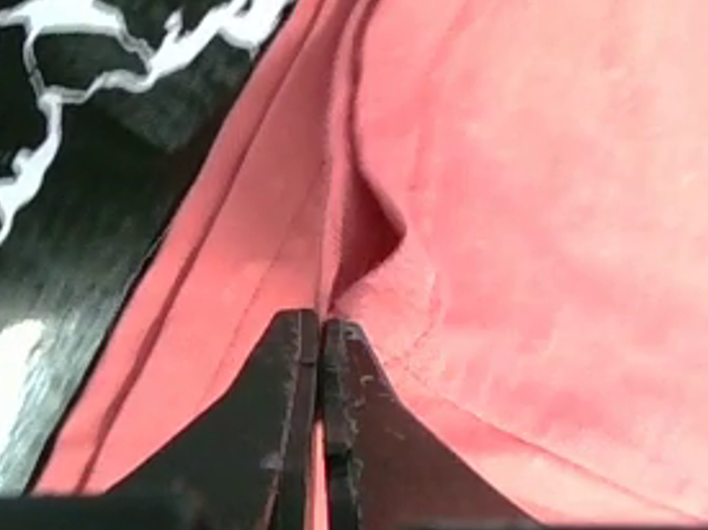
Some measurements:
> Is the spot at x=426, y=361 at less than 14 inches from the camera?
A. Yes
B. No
A
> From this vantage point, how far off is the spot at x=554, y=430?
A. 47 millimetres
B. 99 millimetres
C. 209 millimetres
C
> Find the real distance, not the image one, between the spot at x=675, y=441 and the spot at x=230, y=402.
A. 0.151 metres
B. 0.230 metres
A
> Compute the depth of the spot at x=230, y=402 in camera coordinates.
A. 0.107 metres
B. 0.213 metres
A
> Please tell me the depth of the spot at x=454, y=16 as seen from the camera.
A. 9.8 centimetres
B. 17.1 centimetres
B
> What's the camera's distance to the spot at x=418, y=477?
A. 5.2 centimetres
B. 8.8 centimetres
B
